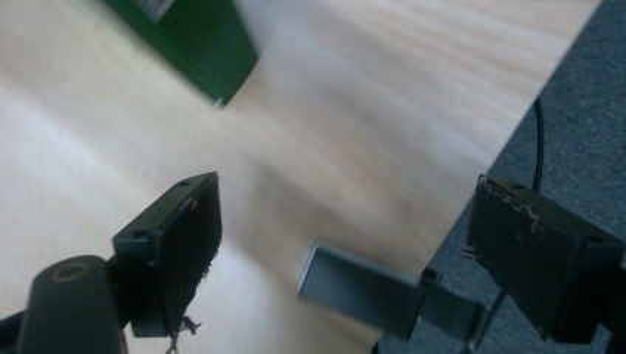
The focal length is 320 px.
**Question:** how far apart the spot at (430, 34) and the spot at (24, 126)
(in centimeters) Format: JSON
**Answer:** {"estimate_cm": 17.3}

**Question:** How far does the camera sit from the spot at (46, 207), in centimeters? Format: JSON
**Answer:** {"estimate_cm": 13.0}

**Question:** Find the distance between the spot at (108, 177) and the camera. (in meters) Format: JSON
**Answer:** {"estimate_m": 0.131}

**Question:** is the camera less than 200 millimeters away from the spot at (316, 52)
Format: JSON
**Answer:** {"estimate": true}

